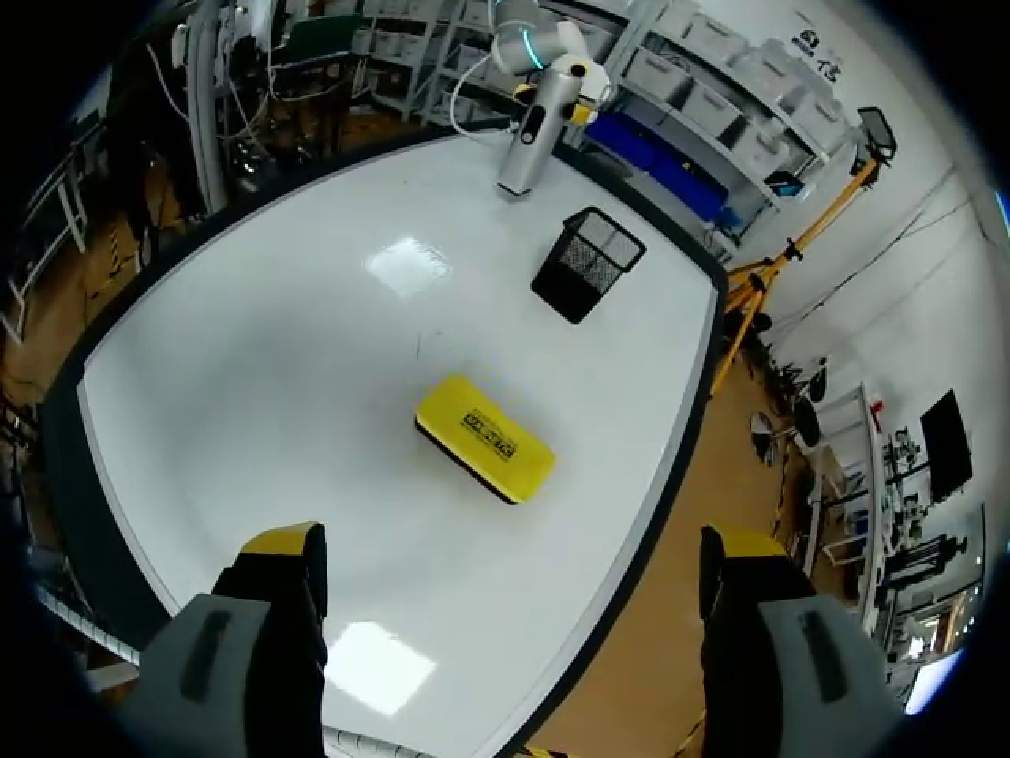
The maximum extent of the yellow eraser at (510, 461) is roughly 108 mm.
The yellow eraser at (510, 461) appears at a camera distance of 243 mm.
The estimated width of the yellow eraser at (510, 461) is 50 mm.
